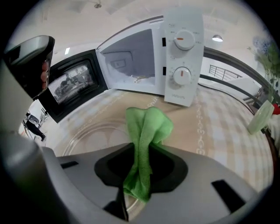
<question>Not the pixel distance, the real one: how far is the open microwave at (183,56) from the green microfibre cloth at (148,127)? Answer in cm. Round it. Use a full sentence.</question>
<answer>The Euclidean distance from the open microwave at (183,56) to the green microfibre cloth at (148,127) measures 16cm.</answer>
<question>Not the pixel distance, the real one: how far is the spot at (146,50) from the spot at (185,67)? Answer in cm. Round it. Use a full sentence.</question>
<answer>The Euclidean distance from the spot at (146,50) to the spot at (185,67) measures 36cm.</answer>
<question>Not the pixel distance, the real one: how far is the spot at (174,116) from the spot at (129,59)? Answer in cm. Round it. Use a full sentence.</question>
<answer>The Euclidean distance from the spot at (174,116) to the spot at (129,59) measures 51cm.</answer>
